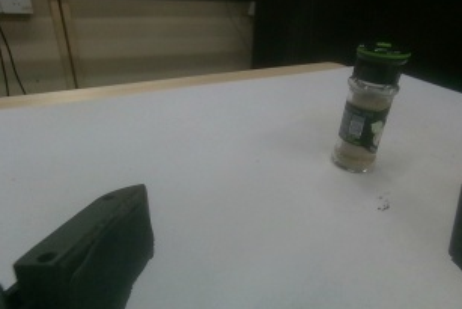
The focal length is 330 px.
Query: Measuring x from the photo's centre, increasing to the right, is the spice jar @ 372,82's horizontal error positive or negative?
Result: positive
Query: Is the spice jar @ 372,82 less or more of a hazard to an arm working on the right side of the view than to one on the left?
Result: more
